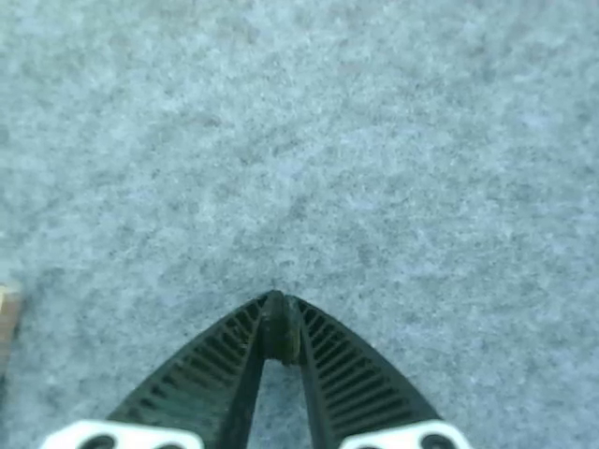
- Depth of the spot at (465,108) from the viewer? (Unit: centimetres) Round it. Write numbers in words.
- thirteen centimetres
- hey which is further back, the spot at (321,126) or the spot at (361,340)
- the spot at (321,126)
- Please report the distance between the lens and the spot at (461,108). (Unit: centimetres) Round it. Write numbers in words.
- thirteen centimetres
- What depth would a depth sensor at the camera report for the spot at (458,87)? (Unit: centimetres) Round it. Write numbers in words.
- thirteen centimetres
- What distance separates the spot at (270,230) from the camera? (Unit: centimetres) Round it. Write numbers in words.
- thirteen centimetres
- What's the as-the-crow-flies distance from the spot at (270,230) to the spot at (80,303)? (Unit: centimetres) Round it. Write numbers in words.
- six centimetres
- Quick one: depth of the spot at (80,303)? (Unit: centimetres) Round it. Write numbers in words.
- thirteen centimetres
